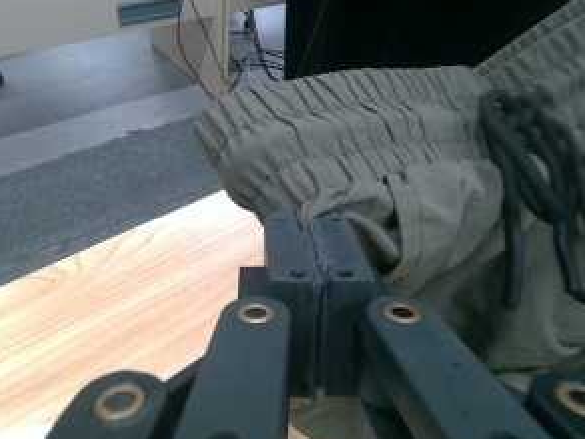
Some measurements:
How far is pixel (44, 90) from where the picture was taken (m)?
1.596
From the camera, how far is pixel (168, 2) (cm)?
135.1
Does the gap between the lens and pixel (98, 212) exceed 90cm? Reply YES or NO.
YES.
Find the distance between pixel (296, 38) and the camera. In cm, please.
146.8
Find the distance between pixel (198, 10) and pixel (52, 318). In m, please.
1.357
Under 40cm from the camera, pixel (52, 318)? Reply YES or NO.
YES.
